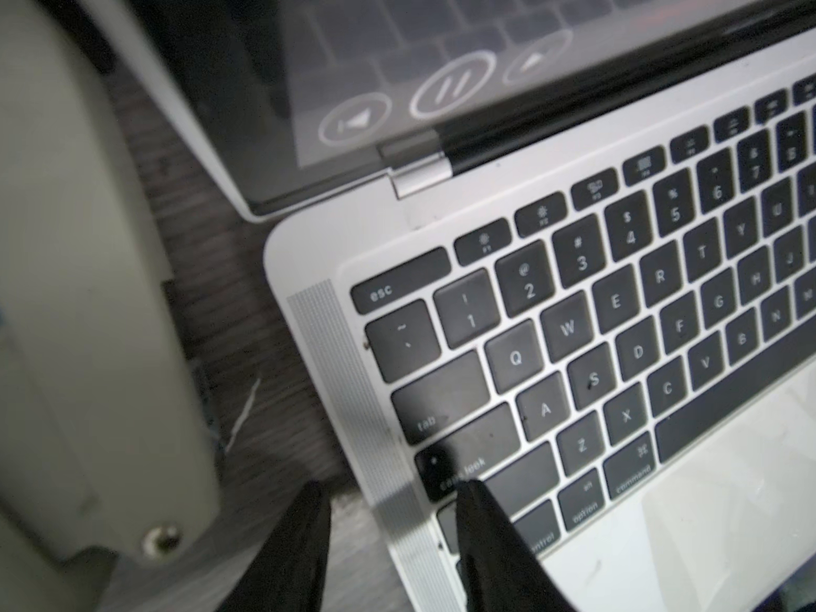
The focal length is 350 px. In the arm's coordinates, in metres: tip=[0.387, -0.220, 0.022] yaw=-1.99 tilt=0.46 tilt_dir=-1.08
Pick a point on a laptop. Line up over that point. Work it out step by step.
Laptop: at (575, 270)
Going straight down, the gripper lands at: (387, 502)
Error right in the picture ≈ 0.057 m
Error up in the picture ≈ 0.058 m
Picture right, in the arm's axes = (cos(yaw), sin(yaw)) = (cos(-1.99), sin(-1.99)) = (-0.407, -0.913)
Picture up, in the arm's axes = (-sin(yaw), cos(yaw)) = (0.913, -0.407)
Move = error right × picture right + error up × picture up = 0.057 × (-0.407, -0.913) + 0.058 × (0.913, -0.407) = (0.030, -0.076) m
New position = tip + move = (0.387, -0.220) + (0.030, -0.076) = (0.417, -0.296) m
Length of the move = √(0.030² + (-0.076)²) = 0.082 m
Lined up before the move (within 0.02 m)? 0.082 ≥ 0.02, so no
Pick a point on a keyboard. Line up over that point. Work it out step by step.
Keyboard: at (715, 272)
Going straight down, the gripper lands at: (387, 502)
Error right in the picture ≈ 0.117 m
Error up in the picture ≈ 0.057 m
Picture right, in the arm's axes = (cos(yaw), sin(yaw)) = (cos(-1.99), sin(-1.99)) = (-0.407, -0.913)
Picture up, in the arm's axes = (-sin(yaw), cos(yaw)) = (0.913, -0.407)
Move = error right × picture right + error up × picture up = 0.117 × (-0.407, -0.913) + 0.057 × (0.913, -0.407) = (0.004, -0.130) m
New position = tip + move = (0.387, -0.220) + (0.004, -0.130) = (0.391, -0.350) m
Length of the move = √(0.004² + (-0.130)²) = 0.130 m
Lined up before the move (within 0.02 m)? 0.130 ≥ 0.02, so no
